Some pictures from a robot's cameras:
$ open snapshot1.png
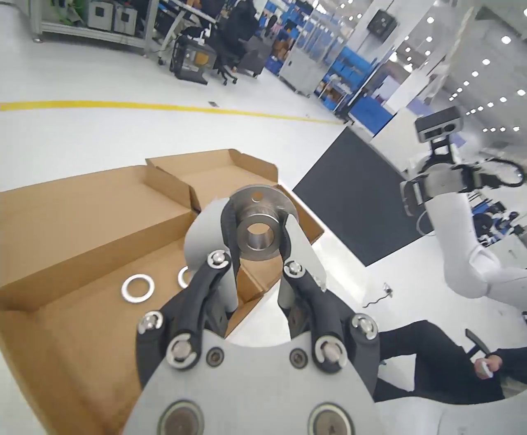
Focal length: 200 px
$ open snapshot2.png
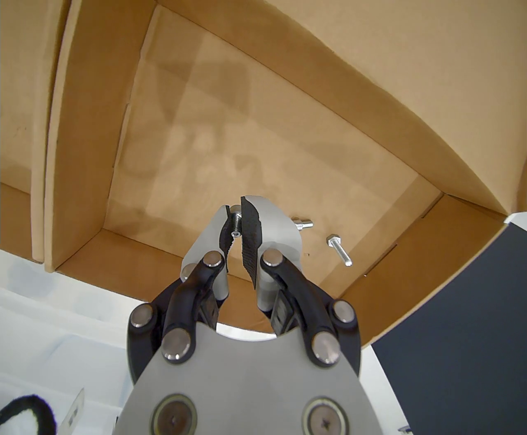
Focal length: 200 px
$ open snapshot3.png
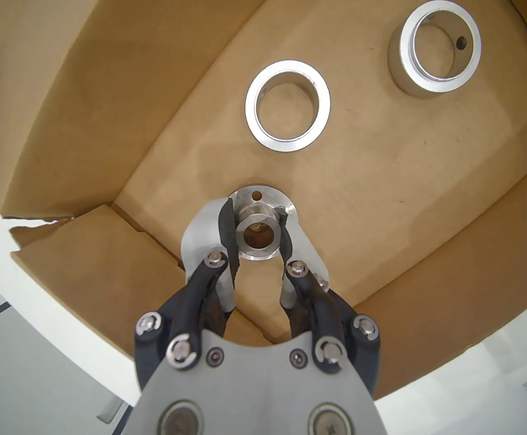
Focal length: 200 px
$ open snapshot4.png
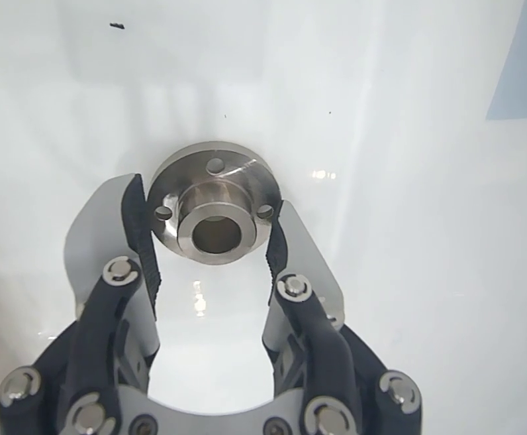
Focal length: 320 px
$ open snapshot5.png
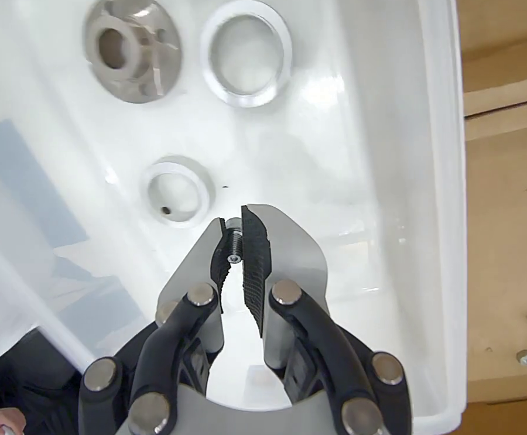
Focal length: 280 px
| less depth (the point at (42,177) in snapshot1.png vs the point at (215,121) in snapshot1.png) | The point at (42,177) in snapshot1.png. |
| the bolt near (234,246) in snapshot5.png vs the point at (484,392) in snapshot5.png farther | The point at (484,392) in snapshot5.png. |
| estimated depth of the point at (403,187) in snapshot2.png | 0.6 feet. |
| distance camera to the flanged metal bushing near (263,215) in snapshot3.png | 0.4 feet. |
